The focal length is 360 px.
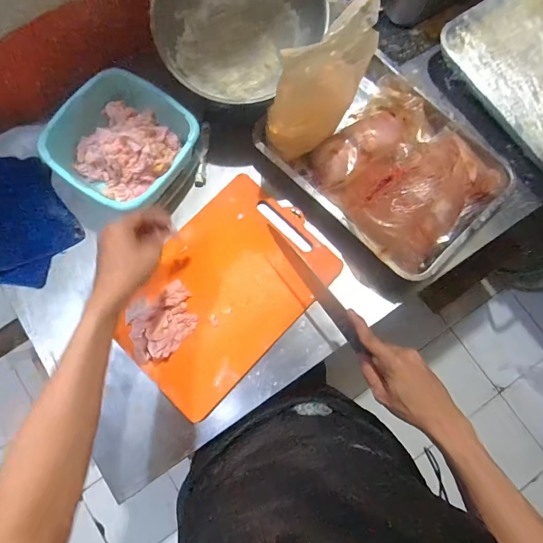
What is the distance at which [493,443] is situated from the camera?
1.416 m

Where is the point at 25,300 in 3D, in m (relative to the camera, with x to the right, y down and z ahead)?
(-0.409, 0.049, 0.595)

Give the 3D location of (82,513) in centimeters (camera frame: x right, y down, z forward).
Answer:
(-67.1, 85.9, 127.2)

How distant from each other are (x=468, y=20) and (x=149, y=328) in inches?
30.41

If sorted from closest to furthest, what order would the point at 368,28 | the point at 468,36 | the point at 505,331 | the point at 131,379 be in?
the point at 368,28
the point at 131,379
the point at 468,36
the point at 505,331

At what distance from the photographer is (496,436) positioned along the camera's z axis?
1422 millimetres

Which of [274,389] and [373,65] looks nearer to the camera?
[274,389]

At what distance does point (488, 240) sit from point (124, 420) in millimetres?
677

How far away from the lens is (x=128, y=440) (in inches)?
21.78

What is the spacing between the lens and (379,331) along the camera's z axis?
150.3 centimetres

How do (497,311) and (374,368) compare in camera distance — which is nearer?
(374,368)

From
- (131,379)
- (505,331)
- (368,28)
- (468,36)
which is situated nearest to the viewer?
(368,28)

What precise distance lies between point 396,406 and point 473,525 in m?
0.200

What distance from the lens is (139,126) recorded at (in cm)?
58.3

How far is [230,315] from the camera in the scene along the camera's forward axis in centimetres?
58.6

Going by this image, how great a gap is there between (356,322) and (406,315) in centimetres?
106.6

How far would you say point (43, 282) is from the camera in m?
0.603

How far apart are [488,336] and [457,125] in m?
1.107

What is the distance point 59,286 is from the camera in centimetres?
60.9

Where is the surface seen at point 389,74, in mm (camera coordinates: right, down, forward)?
(210, -348, 634)

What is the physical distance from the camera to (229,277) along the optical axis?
599 millimetres

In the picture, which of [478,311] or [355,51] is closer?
[355,51]

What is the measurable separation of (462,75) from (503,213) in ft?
0.853
